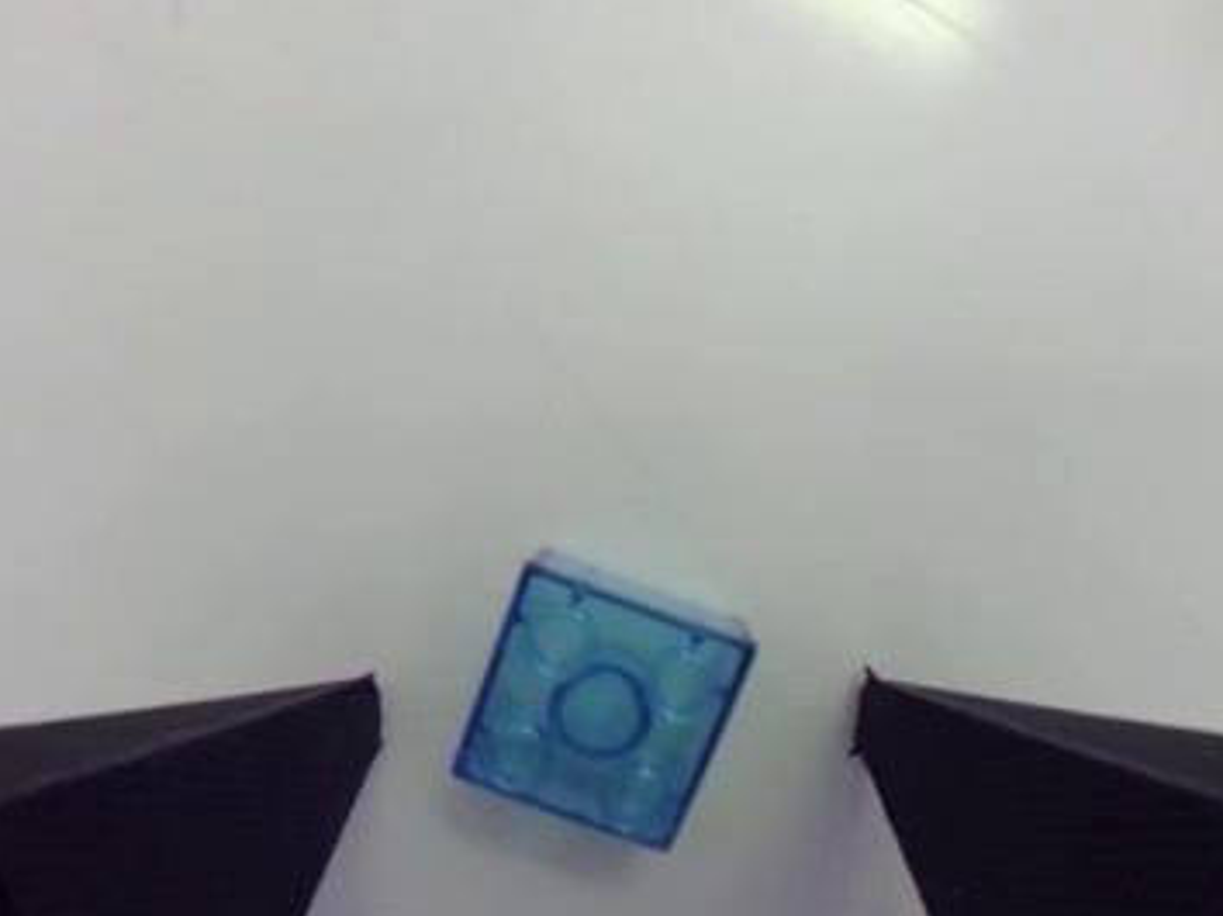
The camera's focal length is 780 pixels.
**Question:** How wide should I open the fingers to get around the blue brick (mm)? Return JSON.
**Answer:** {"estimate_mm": 31}

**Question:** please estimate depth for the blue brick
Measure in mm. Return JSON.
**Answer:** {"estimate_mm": 99}

